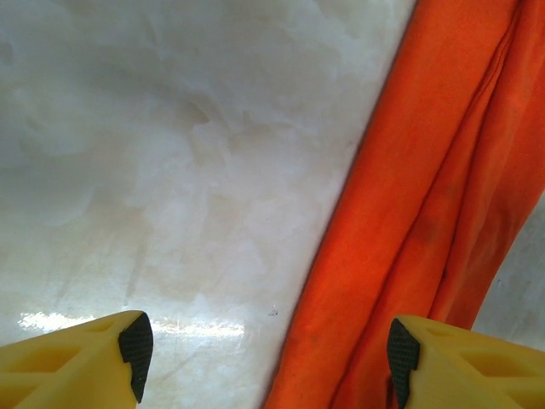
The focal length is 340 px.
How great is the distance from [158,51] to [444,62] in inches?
6.43

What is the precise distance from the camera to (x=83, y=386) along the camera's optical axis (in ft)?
0.204

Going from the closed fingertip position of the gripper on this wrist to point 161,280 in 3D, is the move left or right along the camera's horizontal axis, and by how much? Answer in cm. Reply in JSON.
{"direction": "left", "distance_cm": 4.8}

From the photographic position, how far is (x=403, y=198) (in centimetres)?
20.4

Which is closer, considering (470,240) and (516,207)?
(470,240)

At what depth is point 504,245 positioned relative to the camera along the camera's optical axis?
0.262 meters

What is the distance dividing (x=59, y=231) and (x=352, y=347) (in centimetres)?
17.7

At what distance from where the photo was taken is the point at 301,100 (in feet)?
0.532

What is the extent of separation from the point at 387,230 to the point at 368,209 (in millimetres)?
23

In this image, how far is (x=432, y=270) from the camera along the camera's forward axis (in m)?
0.218

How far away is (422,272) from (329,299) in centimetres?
6.9

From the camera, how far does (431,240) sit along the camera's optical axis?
8.42 inches

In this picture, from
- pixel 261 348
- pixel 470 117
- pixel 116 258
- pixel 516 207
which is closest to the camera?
pixel 116 258

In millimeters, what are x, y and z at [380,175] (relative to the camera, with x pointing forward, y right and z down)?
(191, 65, -18)

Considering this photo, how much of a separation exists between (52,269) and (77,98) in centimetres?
6.5

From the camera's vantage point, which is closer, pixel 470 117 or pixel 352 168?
pixel 352 168

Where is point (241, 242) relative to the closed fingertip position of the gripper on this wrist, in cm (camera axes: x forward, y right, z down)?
(6.9, -1.3, -1.7)

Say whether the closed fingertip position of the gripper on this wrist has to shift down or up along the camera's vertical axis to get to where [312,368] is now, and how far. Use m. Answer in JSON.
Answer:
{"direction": "down", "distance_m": 0.061}

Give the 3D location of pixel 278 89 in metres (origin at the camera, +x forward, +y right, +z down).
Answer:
(0.155, 0.005, -0.054)

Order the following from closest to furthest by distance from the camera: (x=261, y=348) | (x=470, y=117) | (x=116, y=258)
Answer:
(x=116, y=258)
(x=261, y=348)
(x=470, y=117)

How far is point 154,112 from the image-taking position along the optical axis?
13.3cm

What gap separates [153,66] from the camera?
0.423 feet

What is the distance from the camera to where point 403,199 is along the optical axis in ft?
0.671

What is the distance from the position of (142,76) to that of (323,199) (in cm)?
10.5

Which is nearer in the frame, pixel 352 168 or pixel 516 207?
pixel 352 168

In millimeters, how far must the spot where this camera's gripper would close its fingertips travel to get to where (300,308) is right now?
98

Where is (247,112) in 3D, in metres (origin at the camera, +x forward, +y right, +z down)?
(0.151, -0.009, -0.042)
